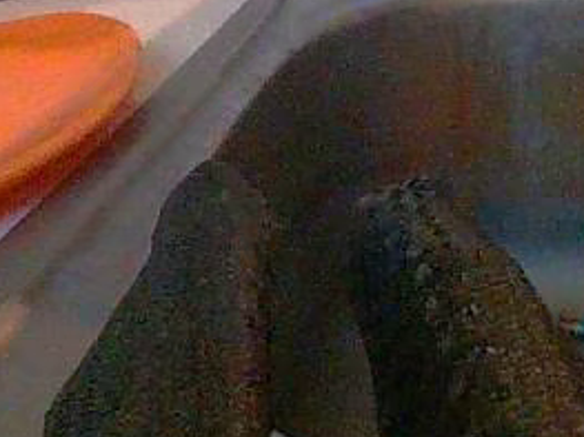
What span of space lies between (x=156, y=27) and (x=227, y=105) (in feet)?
0.40

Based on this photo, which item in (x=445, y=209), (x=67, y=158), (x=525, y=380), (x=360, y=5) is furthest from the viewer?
(x=360, y=5)

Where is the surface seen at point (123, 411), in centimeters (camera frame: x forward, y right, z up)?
(6.5, -1.2, -1.4)

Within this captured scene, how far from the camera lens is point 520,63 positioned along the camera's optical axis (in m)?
0.43

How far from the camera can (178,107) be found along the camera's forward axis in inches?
11.91

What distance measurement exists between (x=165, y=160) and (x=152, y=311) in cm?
18.8

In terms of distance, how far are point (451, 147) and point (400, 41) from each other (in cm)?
6.1

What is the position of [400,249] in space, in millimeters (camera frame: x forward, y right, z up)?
(86, 10, -3)

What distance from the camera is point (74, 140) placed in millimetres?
254

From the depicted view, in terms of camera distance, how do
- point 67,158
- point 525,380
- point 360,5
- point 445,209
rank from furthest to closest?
point 360,5, point 67,158, point 445,209, point 525,380

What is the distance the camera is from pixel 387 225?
0.299 feet

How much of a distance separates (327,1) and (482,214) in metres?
0.14

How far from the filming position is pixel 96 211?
0.23m

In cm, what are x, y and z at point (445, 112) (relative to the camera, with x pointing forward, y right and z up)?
(43.5, 7.4, 5.3)

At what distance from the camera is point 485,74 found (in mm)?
434

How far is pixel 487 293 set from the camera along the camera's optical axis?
0.248ft

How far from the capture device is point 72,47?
35.4 cm

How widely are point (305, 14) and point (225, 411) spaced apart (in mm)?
362

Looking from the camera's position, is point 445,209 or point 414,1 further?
point 414,1

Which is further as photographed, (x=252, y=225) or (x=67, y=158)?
(x=67, y=158)

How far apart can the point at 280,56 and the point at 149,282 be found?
293mm

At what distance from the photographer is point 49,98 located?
0.31 metres

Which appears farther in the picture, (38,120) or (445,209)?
(38,120)
